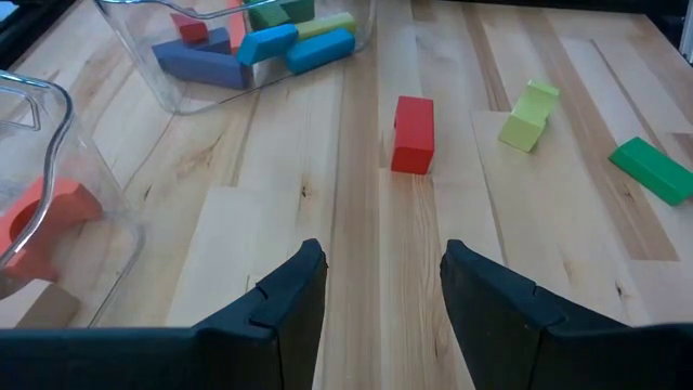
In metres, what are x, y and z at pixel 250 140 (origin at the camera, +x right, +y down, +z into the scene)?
(-0.085, -0.050, 0.301)

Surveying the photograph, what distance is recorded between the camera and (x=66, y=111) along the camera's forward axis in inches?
6.36

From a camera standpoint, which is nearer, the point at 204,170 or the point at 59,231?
the point at 59,231

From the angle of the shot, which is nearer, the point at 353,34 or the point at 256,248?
the point at 256,248

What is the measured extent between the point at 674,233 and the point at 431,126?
7.97 inches

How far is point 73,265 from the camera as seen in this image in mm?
228

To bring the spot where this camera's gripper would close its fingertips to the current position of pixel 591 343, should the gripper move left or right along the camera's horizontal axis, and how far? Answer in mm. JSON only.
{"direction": "right", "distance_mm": 24}

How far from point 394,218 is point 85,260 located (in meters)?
0.214

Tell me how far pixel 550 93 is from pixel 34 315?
40.0 centimetres

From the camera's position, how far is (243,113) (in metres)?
0.319

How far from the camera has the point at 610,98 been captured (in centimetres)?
35.8

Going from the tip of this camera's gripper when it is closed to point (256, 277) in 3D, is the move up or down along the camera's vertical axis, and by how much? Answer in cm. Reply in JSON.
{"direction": "down", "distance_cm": 3.3}

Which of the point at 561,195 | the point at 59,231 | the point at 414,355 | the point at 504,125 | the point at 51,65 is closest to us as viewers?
the point at 414,355

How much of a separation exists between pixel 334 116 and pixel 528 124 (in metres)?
0.168

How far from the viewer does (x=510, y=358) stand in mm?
68

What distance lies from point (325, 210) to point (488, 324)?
0.195 metres

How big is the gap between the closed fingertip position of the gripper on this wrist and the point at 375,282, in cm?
12.9

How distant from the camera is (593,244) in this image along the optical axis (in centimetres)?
25.8

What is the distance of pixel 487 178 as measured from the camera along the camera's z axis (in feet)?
0.950

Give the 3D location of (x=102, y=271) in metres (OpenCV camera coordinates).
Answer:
(-0.162, 0.048, 0.227)

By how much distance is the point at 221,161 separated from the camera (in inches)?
11.25

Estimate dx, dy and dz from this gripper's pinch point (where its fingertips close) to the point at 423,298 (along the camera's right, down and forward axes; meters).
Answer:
(0.038, 0.046, 0.119)

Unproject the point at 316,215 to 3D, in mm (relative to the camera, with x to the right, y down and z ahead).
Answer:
(-24, 12, 261)

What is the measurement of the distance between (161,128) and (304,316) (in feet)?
0.942

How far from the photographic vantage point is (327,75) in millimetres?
357

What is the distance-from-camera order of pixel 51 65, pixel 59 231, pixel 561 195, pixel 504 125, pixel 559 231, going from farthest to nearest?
pixel 51 65, pixel 504 125, pixel 561 195, pixel 559 231, pixel 59 231

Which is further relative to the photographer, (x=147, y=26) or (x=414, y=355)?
(x=147, y=26)
